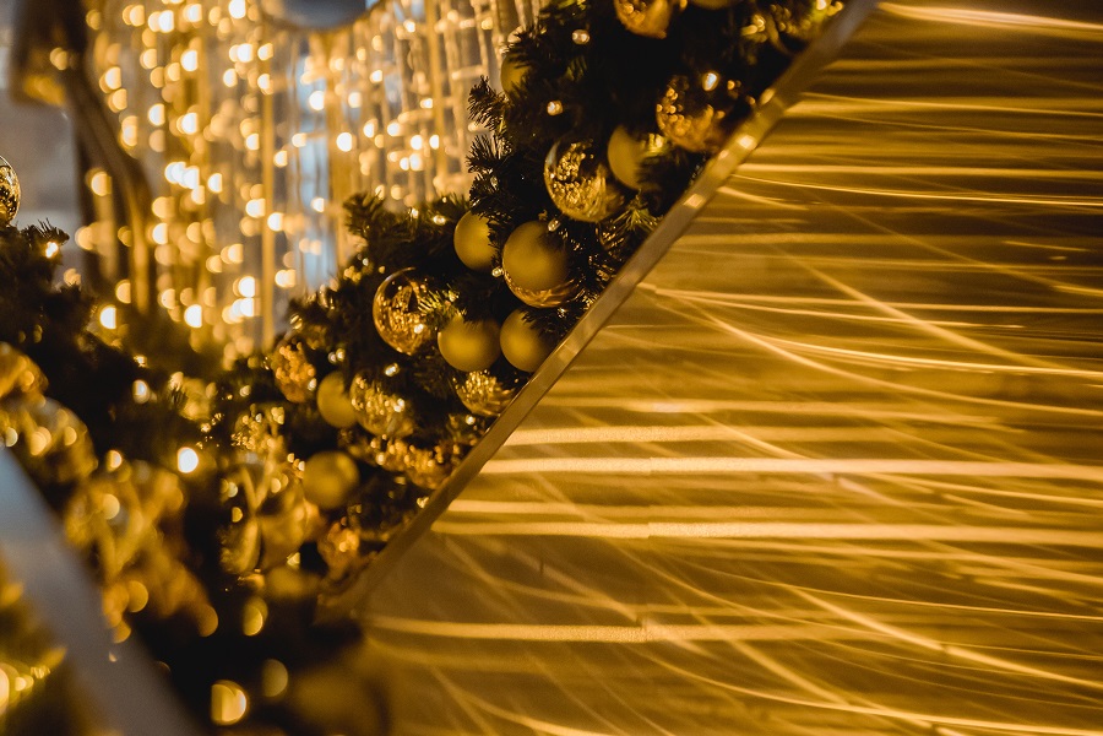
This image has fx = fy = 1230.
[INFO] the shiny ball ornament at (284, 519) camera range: 1.22 meters
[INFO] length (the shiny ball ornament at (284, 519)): 0.10 meters
